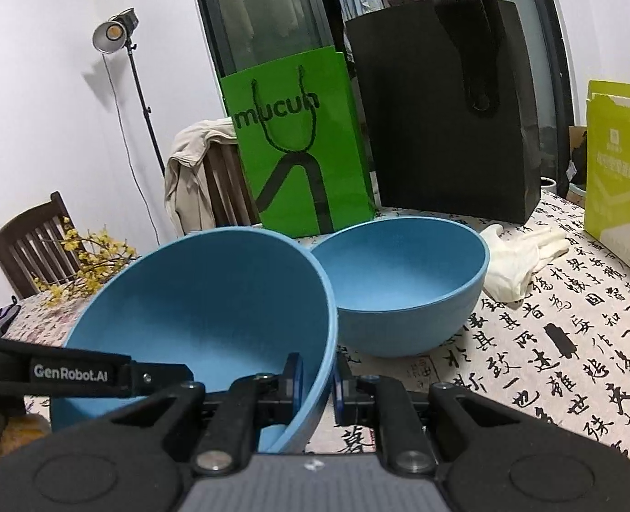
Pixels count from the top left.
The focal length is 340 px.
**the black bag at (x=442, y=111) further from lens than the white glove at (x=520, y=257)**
Yes

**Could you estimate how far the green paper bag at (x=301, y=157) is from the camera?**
483 millimeters

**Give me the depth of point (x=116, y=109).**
1547 millimeters

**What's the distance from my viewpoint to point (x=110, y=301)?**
165 millimeters

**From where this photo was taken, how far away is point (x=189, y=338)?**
188 millimeters

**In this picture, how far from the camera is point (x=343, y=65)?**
425 millimeters

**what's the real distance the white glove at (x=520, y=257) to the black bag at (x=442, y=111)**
245 millimeters

